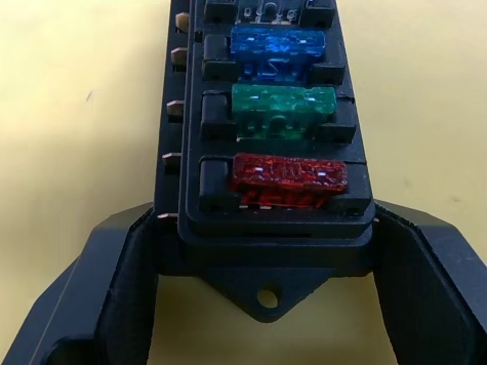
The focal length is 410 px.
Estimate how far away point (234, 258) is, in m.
0.08
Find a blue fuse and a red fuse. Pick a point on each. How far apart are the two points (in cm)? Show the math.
Blue fuse: at (273, 54), depth: about 9.3 cm
Red fuse: at (267, 180), depth: about 7.5 cm
Gap in the image plane: about 2.9 cm
Depth gap = 9.3 - 7.5 = 1.8 cm
Total distance = sqrt(gap in the image plane^2 + depth gap^2) = sqrt(2.9^2 + 1.8^2) = 3.4 cm
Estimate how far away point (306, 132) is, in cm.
8.7
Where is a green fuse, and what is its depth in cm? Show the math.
Position in the image: (269, 112)
Edge pixels: (231, 111), (333, 113)
Apparent size = sqrt((333 - 231)^2 + (113 - 111)^2) = 102 px
Physical size: about 2.1 cm
Depth = focal length * physical size / apparent size = 410 * 2.1 / 102 = 8.4 cm
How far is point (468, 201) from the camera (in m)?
0.11
